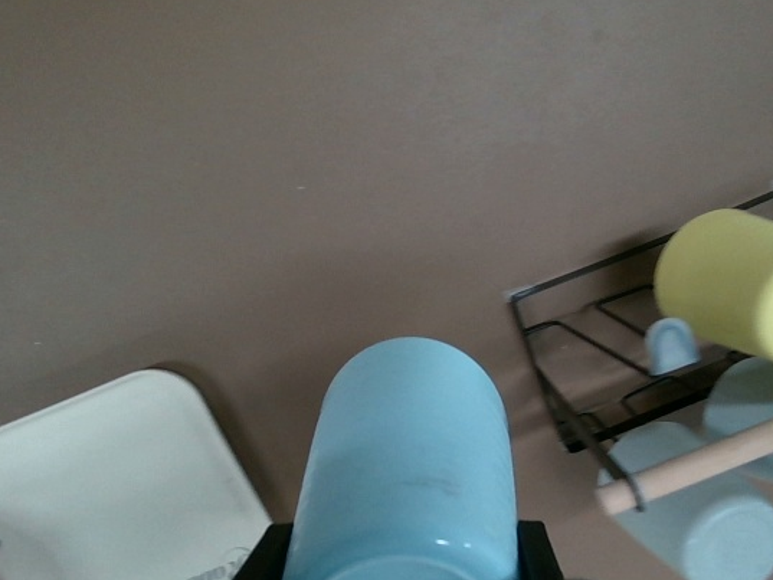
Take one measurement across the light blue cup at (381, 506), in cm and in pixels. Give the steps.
Real size ≈ 5.8 cm
Edges: (298, 506), (514, 506)
Size in pixels = 514 - 298 = 216 px
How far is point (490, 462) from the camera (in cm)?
16.0
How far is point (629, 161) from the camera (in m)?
0.385
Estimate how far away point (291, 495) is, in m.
0.424
